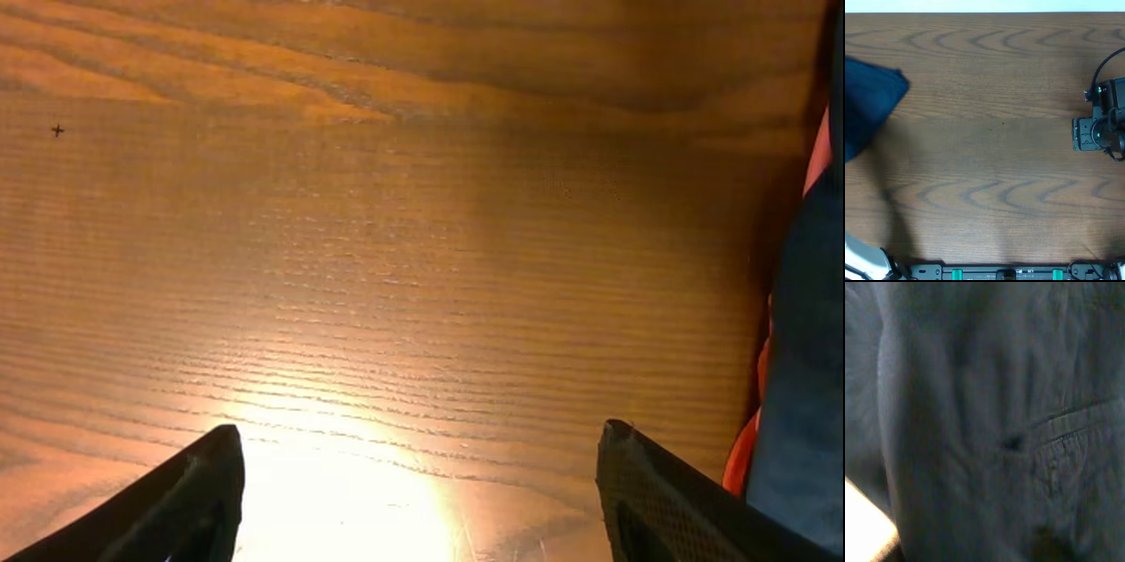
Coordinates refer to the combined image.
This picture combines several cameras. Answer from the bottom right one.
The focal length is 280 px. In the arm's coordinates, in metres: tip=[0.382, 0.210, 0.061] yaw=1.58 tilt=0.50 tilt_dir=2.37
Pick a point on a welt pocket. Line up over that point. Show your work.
Welt pocket: pixel (1072, 433)
Where the gripper would land: (946, 501)
Gap right in the picture ≈ 0.075 m
Gap up in the picture ≈ 0.030 m
Picture right, in the arm's axes = (cos(yaw), sin(yaw)) = (cos(1.58), sin(1.58)) = (-0.009, 1.000)
Picture up, in the arm's axes = (-sin(yaw), cos(yaw)) = (-1.000, -0.009)
Move = gap right × picture right + gap up × picture up = 0.075 × (-0.009, 1.000) + 0.030 × (-1.000, -0.009) = (-0.031, 0.075) m
Goal = tip + move = (0.382, 0.210) + (-0.031, 0.075) = (0.351, 0.285) m
Length of the move = √((-0.031)² + 0.075²) = 0.081 m
Lined up to begin with (within 0.02 m)? 0.081 ≥ 0.02, so no
